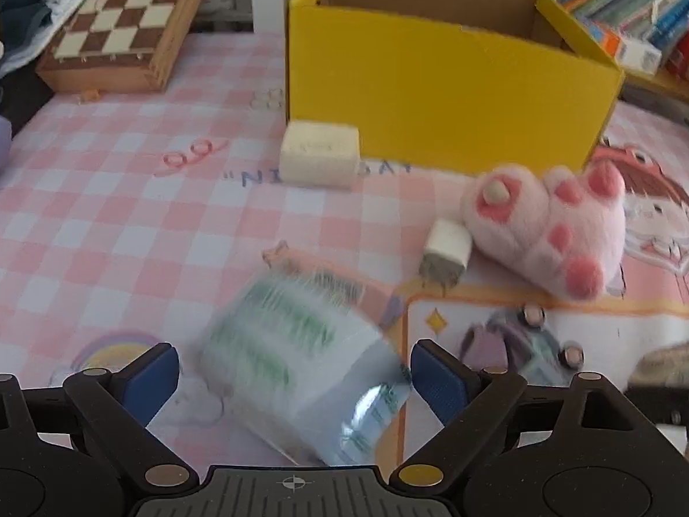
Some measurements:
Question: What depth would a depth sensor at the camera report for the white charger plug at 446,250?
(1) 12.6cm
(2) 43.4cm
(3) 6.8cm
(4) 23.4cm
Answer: 4

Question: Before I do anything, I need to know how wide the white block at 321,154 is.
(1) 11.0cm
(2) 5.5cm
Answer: 2

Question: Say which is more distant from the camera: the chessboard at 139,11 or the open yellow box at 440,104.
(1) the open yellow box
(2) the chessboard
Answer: 2

